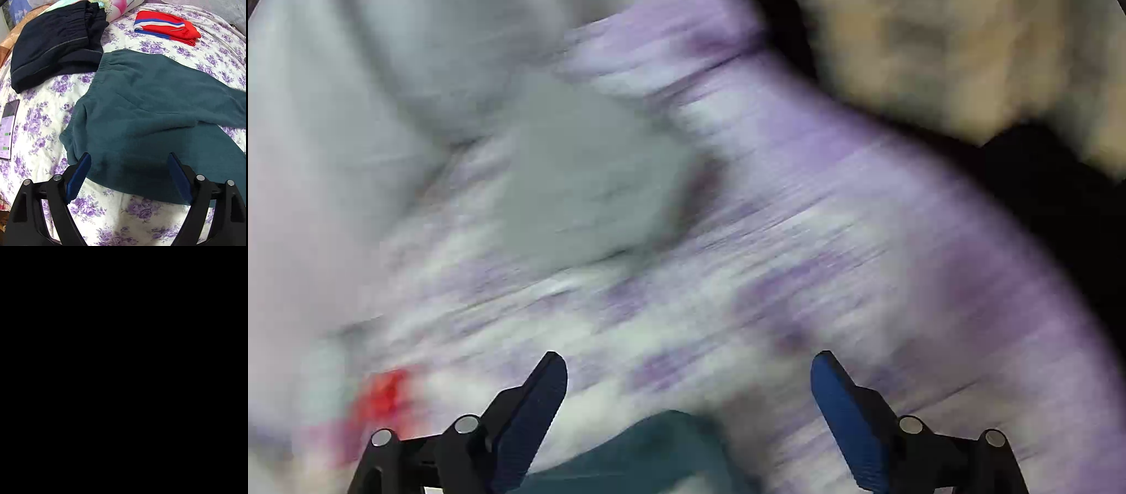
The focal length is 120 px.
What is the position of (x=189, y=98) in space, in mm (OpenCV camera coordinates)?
(130, -48, 199)

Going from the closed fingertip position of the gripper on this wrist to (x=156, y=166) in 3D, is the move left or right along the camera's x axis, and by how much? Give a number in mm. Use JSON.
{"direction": "right", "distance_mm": 42}

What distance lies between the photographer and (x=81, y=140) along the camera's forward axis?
16.5cm

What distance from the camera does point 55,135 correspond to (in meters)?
0.176

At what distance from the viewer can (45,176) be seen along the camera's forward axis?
5.91 inches

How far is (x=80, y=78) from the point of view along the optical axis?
222 millimetres

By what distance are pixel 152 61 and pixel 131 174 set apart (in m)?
0.222

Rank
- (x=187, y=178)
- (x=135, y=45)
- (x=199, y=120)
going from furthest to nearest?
1. (x=135, y=45)
2. (x=199, y=120)
3. (x=187, y=178)

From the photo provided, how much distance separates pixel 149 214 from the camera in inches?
5.59

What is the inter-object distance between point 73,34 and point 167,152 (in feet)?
0.925

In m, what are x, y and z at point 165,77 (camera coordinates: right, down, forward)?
(0.083, -0.090, 0.205)

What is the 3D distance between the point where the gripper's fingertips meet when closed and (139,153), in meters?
0.038

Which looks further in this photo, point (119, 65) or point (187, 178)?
point (119, 65)

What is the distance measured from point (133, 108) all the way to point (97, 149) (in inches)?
3.41

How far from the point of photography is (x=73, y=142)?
16.6 centimetres

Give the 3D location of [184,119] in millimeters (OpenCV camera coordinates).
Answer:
(102, -6, 177)

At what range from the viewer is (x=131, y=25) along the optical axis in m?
0.290

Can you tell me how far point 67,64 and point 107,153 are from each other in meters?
0.195

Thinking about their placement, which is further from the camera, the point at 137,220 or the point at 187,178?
the point at 137,220

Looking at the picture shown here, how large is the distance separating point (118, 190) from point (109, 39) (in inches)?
13.71

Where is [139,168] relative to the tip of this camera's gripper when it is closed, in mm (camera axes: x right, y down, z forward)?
(17, 28, 26)

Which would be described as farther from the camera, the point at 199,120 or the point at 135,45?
the point at 135,45

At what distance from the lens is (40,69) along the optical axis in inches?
6.86

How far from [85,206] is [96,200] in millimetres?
24

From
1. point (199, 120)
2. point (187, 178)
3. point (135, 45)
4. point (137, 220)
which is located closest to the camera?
point (187, 178)

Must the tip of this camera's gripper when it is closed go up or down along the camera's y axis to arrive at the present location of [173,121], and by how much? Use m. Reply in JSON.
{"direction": "up", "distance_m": 0.040}

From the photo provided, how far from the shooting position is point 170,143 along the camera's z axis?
0.171 m
